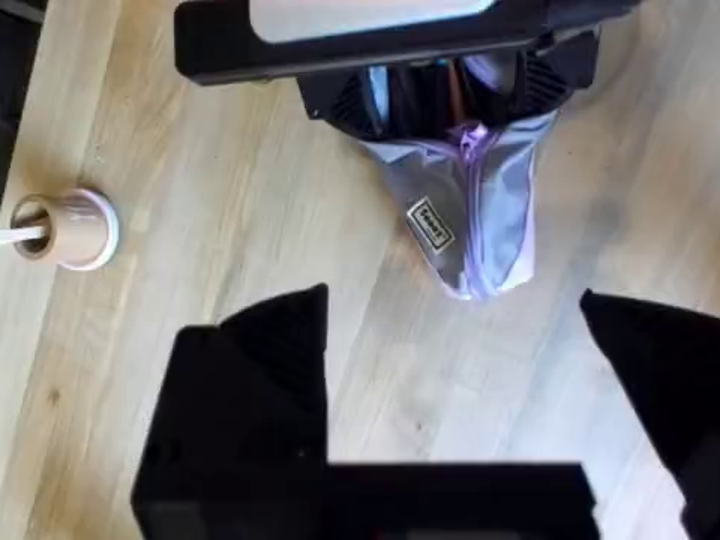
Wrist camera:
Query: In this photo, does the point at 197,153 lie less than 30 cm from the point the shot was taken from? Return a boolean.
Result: false
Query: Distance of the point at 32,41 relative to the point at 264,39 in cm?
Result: 151.1
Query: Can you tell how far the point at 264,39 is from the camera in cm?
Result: 22.2
